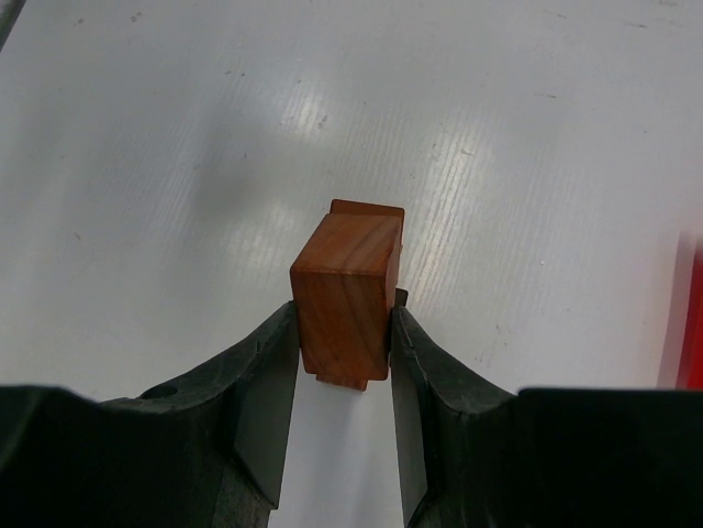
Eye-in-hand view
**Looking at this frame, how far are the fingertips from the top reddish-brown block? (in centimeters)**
The fingertips are 2.4 cm from the top reddish-brown block.

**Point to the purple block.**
I can't tell, because I don't see any purple block.

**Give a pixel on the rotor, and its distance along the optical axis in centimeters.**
I don't see the rotor anywhere in the frame.

